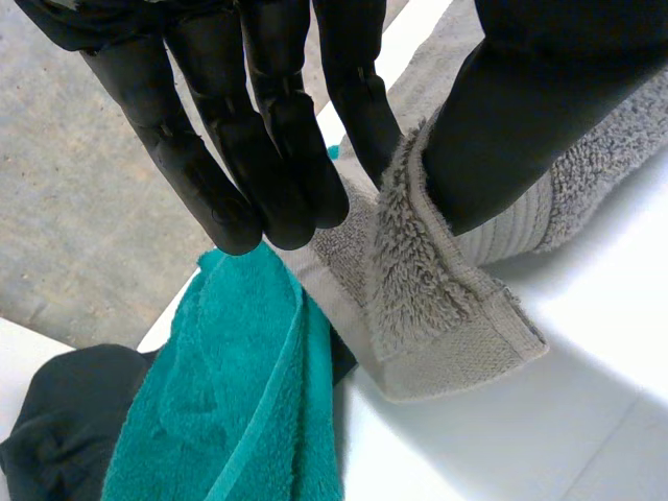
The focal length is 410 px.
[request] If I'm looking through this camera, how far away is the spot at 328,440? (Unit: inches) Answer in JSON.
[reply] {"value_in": 8.3}
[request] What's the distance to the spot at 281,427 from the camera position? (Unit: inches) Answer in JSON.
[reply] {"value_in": 7.6}
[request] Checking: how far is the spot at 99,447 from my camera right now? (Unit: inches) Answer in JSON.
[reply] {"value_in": 13.5}
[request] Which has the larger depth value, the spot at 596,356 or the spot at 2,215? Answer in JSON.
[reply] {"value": "spot at 2,215"}
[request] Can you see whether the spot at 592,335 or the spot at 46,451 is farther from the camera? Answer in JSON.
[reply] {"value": "spot at 46,451"}
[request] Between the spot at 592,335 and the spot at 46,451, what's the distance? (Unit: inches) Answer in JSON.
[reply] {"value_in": 15.7}
